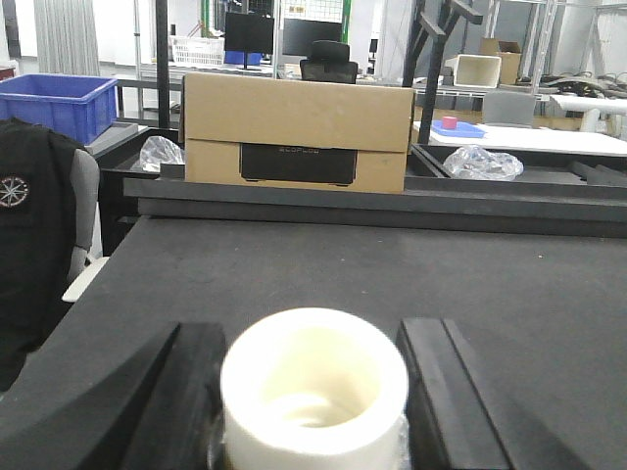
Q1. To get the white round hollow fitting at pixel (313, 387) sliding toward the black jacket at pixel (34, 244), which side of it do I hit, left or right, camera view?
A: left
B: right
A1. B: right

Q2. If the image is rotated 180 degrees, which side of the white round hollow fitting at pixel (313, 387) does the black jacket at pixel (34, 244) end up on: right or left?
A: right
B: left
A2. A: right

